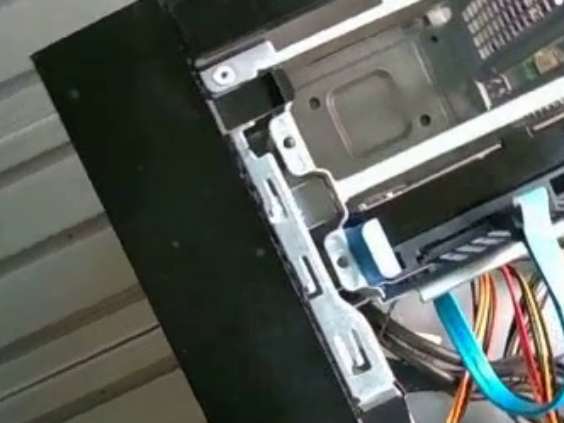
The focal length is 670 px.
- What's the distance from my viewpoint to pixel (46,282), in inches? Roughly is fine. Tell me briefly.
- Estimated at 13 in.
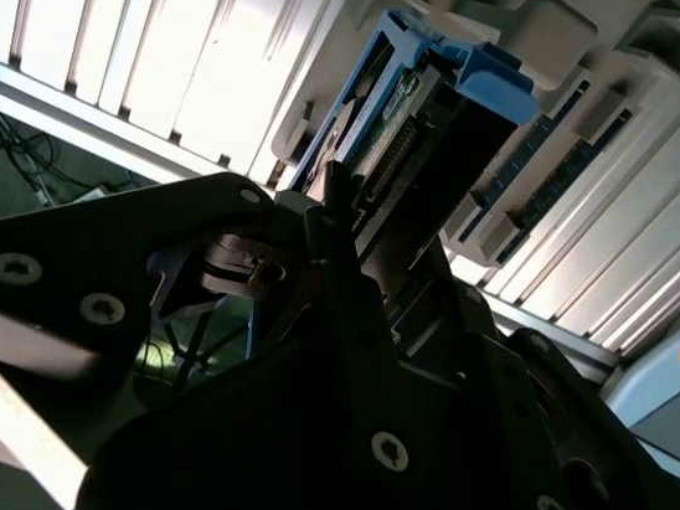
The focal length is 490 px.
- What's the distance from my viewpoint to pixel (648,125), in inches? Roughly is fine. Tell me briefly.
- Estimated at 14 in.
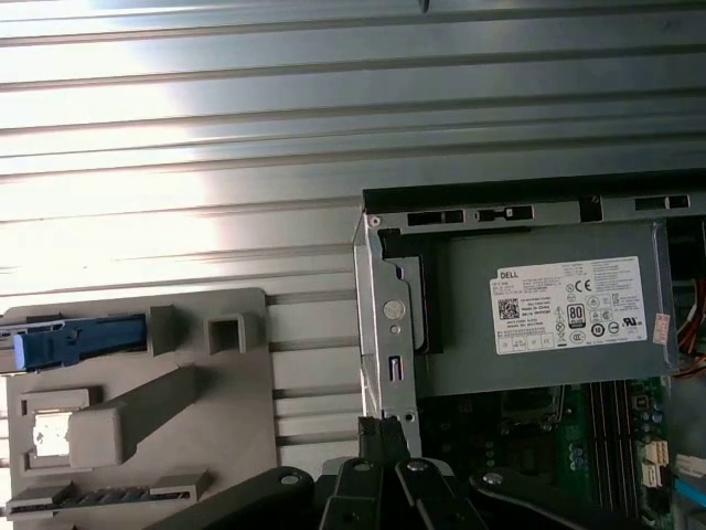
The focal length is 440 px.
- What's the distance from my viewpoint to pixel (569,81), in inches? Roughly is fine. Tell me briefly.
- Estimated at 15 in.
